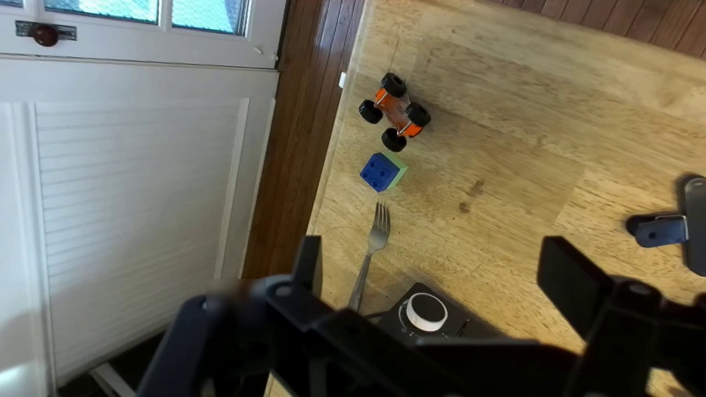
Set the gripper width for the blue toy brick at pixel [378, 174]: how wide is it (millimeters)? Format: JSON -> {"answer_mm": 35}
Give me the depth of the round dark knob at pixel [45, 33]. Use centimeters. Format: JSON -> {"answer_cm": 107.1}
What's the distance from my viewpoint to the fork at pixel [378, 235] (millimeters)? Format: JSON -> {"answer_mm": 529}
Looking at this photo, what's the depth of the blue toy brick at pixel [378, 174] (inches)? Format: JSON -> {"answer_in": 18.0}
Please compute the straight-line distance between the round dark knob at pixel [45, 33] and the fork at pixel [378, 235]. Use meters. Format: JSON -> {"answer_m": 1.120}
